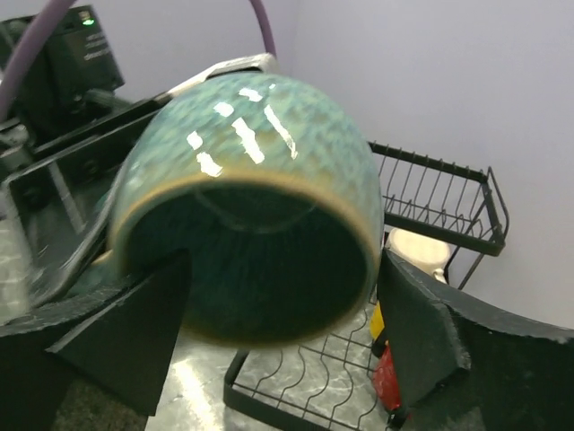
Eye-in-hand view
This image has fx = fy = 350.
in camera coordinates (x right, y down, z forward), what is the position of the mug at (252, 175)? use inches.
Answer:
[-0.4, -0.4, 3.8]
